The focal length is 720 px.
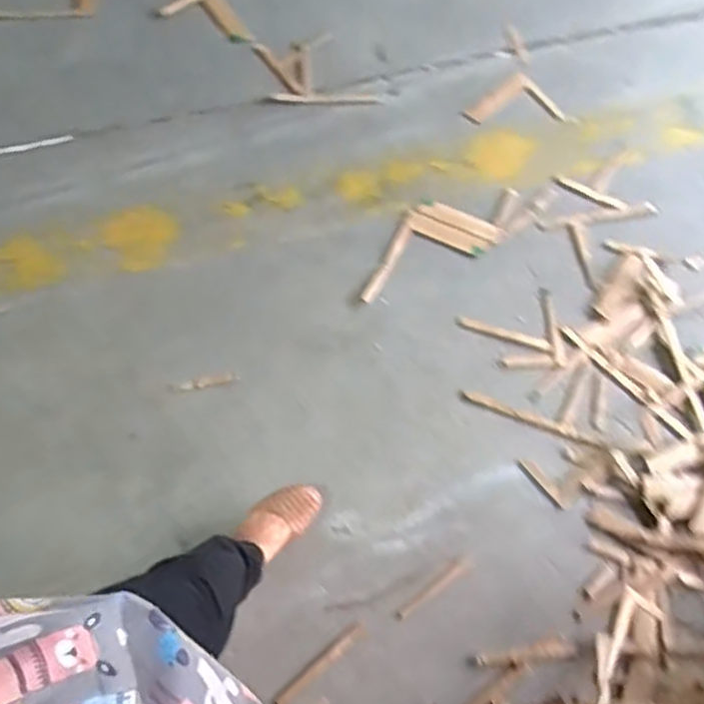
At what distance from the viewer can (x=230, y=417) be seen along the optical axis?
1.26 m

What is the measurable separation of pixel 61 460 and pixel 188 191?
56.3cm

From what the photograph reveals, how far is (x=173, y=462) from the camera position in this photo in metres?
1.24

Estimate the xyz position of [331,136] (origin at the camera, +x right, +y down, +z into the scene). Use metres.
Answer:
(-0.042, -0.433, 1.470)

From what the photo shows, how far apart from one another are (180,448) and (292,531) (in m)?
0.26

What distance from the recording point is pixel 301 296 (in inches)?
53.56

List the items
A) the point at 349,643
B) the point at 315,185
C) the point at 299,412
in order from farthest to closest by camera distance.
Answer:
the point at 315,185
the point at 299,412
the point at 349,643

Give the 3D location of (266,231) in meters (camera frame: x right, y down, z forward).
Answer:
(-0.167, -0.234, 1.411)

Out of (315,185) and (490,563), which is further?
(315,185)

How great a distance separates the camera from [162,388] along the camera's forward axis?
127.9 cm

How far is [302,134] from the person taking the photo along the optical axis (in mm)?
1472

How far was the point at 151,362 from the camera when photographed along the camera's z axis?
1295 mm

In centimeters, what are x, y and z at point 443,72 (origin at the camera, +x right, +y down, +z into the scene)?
(19.1, -58.1, 152.4)

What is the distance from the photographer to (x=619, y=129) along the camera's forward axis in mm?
1488

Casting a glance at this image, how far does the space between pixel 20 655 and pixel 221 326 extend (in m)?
1.12

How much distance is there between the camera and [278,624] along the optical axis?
1.17m

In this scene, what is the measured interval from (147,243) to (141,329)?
0.17m

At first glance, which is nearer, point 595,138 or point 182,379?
point 182,379

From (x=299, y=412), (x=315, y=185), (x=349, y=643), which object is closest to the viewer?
(x=349, y=643)

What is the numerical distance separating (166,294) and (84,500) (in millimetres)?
398

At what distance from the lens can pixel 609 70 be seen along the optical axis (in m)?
1.54

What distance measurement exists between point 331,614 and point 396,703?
0.17 m

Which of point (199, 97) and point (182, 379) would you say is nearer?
point (182, 379)
